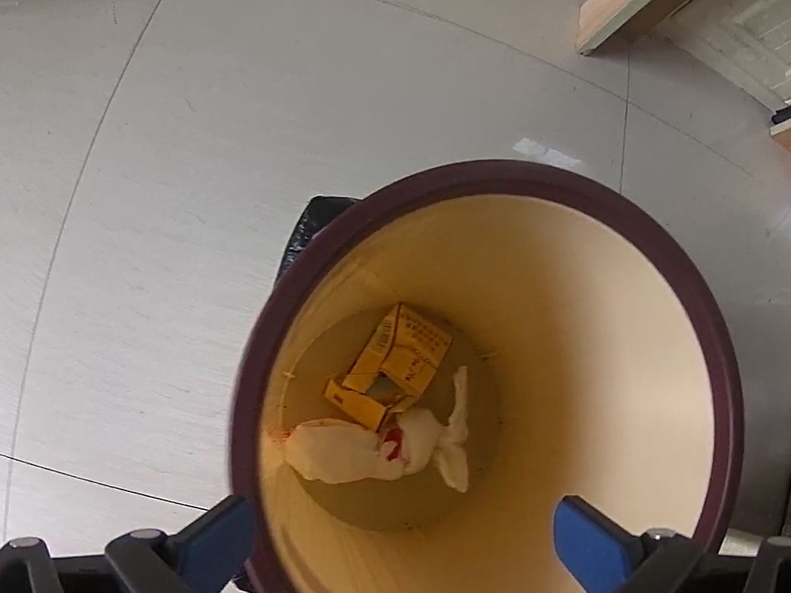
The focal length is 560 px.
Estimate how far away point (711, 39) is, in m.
0.800
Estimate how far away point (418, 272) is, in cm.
36.3
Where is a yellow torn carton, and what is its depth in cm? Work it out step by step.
Location: (406, 348)
Opposite edges: (350, 417), (431, 322)
Span in the image = √((431 − 350)² + (417 − 322)²) = 125 px
Real span ≈ 10.1 cm
Depth = focal length × real span ÷ span in the image = 560 × 10.1 ÷ 125 = 45.2 cm
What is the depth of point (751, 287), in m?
0.900
